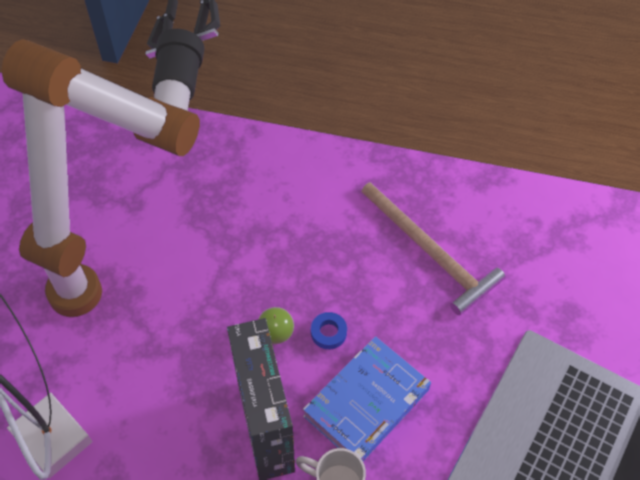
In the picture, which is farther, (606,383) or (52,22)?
(52,22)

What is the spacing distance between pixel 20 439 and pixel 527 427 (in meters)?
0.764

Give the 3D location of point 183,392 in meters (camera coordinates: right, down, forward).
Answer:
(-0.222, 0.248, 1.363)

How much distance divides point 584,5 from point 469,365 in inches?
70.48

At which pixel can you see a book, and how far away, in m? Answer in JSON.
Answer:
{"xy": [367, 399], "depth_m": 1.324}

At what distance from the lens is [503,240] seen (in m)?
1.525

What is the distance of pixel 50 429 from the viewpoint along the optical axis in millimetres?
1286

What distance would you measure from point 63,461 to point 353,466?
0.445 m

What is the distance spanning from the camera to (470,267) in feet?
4.901

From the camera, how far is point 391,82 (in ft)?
8.415

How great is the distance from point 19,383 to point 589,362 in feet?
3.078

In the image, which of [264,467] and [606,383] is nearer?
[264,467]

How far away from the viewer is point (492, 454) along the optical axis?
4.264ft

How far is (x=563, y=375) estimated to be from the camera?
137.1cm

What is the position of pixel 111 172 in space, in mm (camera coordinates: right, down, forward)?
(-399, -129, 1601)

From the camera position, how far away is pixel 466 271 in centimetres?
146.4

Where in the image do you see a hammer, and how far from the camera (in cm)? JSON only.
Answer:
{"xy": [438, 254], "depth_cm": 148.0}

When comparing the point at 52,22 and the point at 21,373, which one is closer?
the point at 21,373

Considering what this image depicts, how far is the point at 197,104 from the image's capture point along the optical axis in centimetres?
251.1
